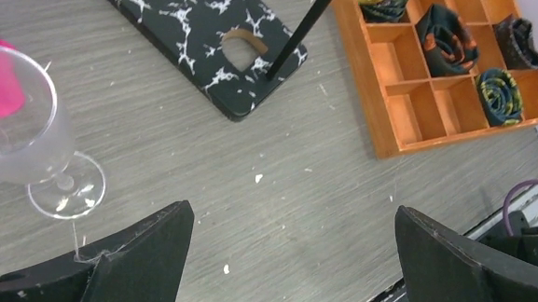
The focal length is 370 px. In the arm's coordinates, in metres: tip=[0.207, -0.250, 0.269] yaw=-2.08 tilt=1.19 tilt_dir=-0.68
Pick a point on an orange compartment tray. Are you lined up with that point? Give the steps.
Orange compartment tray: at (417, 111)
Spot straight below the gripper: (199, 250)
Offset right in the picture ≈ 0.289 m
Offset up in the picture ≈ 0.204 m
Picture right, in the arm's axes = (cos(yaw), sin(yaw)) = (cos(-2.08), sin(-2.08)) = (-0.487, -0.873)
Picture up, in the arm's axes = (-sin(yaw), cos(yaw)) = (0.873, -0.487)
Move = offset right * picture right + offset up * picture up = 0.289 * (-0.487, -0.873) + 0.204 * (0.873, -0.487) = (0.037, -0.352) m
New position = tip + move = (0.207, -0.250) + (0.037, -0.352) = (0.244, -0.602) m
Length of the move = sqrt(0.037^2 + (-0.352)^2) = 0.354 m
Lined up (within 0.02 m)? 0.354 >= 0.02, so no
